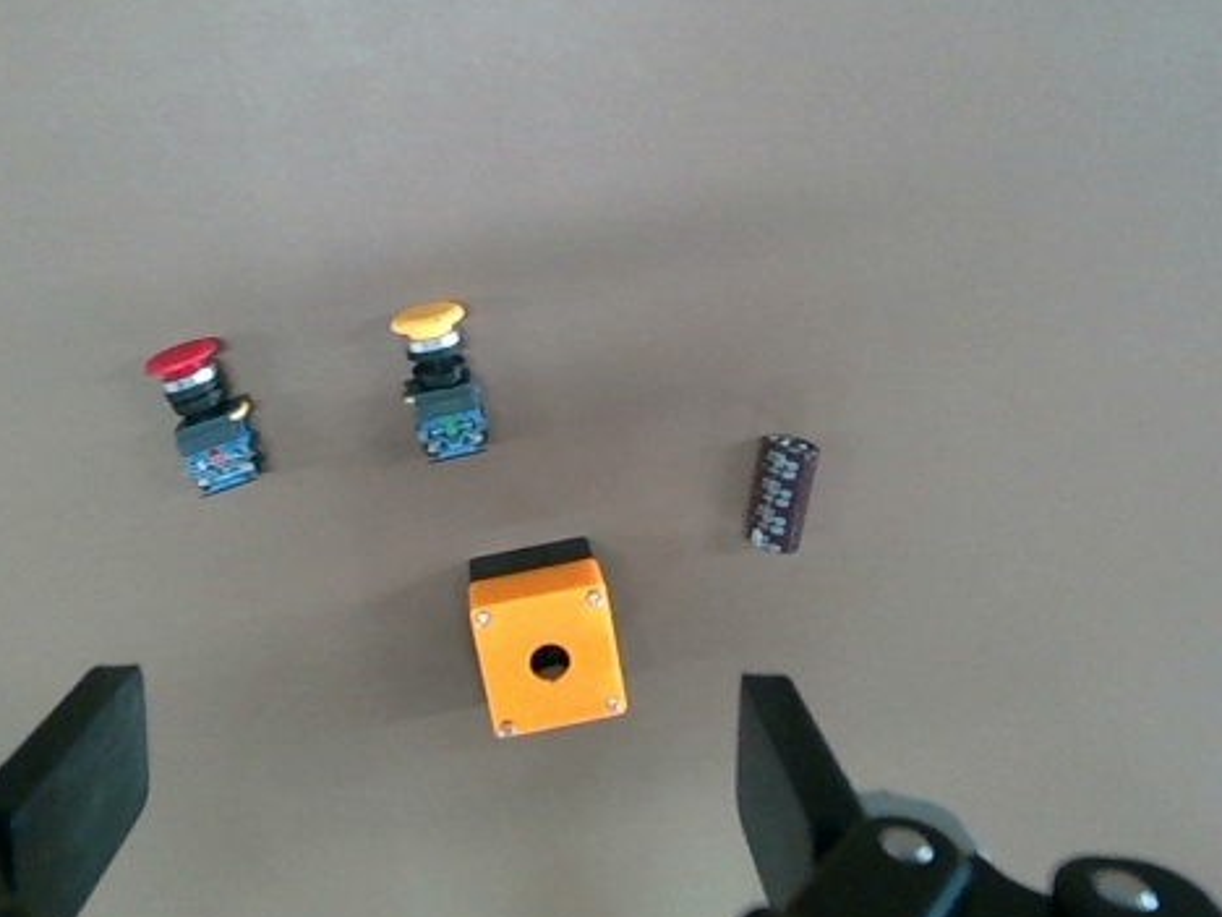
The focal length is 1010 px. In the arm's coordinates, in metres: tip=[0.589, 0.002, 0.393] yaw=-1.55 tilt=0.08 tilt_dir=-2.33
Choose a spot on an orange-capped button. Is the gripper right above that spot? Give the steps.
Orange-capped button: at (439, 377)
Going straight down, the gripper lands at: (449, 324)
Gap right in the image ≈ -0.006 m
Gap up in the image ≈ -0.028 m
Image right, in the arm's axes = (cos(yaw), sin(yaw)) = (cos(-1.55), sin(-1.55)) = (0.021, -1.000)
Image up, in the arm's axes = (-sin(yaw), cos(yaw)) = (1.000, 0.021)
Move = gap right * image right + gap up * image up = -0.006 * (0.021, -1.000) + (-0.028) * (1.000, 0.021) = (-0.028, 0.005) m
Goal = tip + move = (0.589, 0.002) + (-0.028, 0.005) = (0.561, 0.007) m
Distance to move = sqrt((-0.028)^2 + 0.005^2) = 0.028 m
Lined up (within 0.02 m)? 0.028 >= 0.02, so no
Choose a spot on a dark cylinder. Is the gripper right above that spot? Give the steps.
Dark cylinder: at (782, 492)
Going straight down, the gripper lands at: (449, 324)
Gap right in the image ≈ 0.183 m
Gap up in the image ≈ -0.100 m
Image right, in the arm's axes = (cos(yaw), sin(yaw)) = (cos(-1.55), sin(-1.55)) = (0.021, -1.000)
Image up, in the arm's axes = (-sin(yaw), cos(yaw)) = (1.000, 0.021)
Move = gap right * image right + gap up * image up = 0.183 * (0.021, -1.000) + (-0.100) * (1.000, 0.021) = (-0.096, -0.185) m
Goal = tip + move = (0.589, 0.002) + (-0.096, -0.185) = (0.493, -0.183) m
Distance to move = sqrt((-0.096)^2 + (-0.185)^2) = 0.208 m
Lined up (within 0.02 m)? 0.208 >= 0.02, so no
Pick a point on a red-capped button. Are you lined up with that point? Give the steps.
Red-capped button: at (199, 408)
Going straight down, the gripper lands at: (449, 324)
Gap right in the image ≈ -0.131 m
Gap up in the image ≈ -0.042 m
Image right, in the arm's axes = (cos(yaw), sin(yaw)) = (cos(-1.55), sin(-1.55)) = (0.021, -1.000)
Image up, in the arm's axes = (-sin(yaw), cos(yaw)) = (1.000, 0.021)
Move = gap right * image right + gap up * image up = -0.131 * (0.021, -1.000) + (-0.042) * (1.000, 0.021) = (-0.045, 0.130) m
Goal = tip + move = (0.589, 0.002) + (-0.045, 0.130) = (0.544, 0.132) m
Distance to move = sqrt((-0.045)^2 + 0.130^2) = 0.138 m
Lined up (within 0.02 m)? 0.138 >= 0.02, so no
